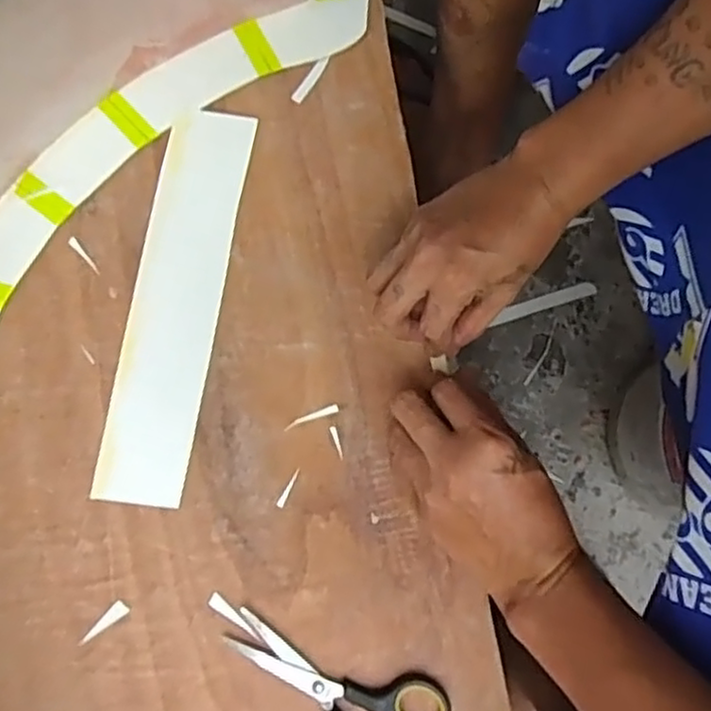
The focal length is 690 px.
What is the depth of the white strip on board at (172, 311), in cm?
46.0
